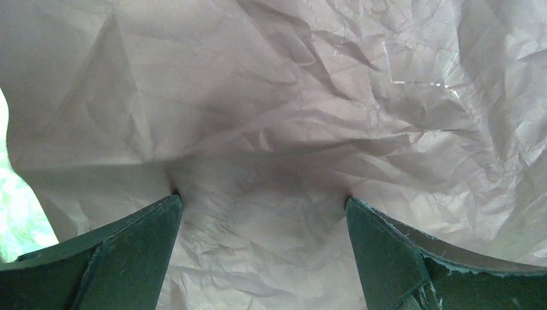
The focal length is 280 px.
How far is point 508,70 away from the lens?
0.406ft

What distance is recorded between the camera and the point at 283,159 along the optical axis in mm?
137

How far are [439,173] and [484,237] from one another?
0.165 ft

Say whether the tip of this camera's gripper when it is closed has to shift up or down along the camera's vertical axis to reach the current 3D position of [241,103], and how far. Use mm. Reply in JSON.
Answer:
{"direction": "up", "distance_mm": 48}

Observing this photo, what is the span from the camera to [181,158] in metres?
0.14

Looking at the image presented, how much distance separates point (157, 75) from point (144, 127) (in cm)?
2.5

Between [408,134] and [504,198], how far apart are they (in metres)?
0.07

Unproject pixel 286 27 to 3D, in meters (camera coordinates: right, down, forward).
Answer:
(0.004, -0.054, 0.116)

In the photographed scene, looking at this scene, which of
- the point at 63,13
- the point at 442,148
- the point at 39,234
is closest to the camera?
the point at 63,13

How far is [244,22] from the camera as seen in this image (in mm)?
116

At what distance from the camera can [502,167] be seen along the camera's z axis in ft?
0.46

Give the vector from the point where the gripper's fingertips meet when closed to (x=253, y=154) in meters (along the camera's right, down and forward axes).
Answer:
(-0.004, -0.025, -0.013)

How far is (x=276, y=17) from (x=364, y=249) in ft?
0.34

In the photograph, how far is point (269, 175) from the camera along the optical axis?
0.14 metres

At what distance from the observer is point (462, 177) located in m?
0.14

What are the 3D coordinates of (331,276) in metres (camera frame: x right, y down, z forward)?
(0.033, 0.073, 0.167)

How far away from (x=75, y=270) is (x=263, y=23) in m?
0.11

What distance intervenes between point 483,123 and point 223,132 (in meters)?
0.12

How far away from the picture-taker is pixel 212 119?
0.425ft

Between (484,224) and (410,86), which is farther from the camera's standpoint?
(484,224)

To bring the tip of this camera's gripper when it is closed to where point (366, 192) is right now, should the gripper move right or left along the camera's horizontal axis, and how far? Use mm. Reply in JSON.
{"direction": "right", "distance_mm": 55}

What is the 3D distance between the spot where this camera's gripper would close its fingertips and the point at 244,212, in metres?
0.01

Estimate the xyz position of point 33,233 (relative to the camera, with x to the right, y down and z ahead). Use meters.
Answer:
(-0.139, 0.044, 0.157)

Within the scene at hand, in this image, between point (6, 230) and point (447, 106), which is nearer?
point (447, 106)

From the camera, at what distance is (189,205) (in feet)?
0.49

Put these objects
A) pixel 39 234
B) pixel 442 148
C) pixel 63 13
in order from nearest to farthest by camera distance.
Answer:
pixel 63 13
pixel 442 148
pixel 39 234
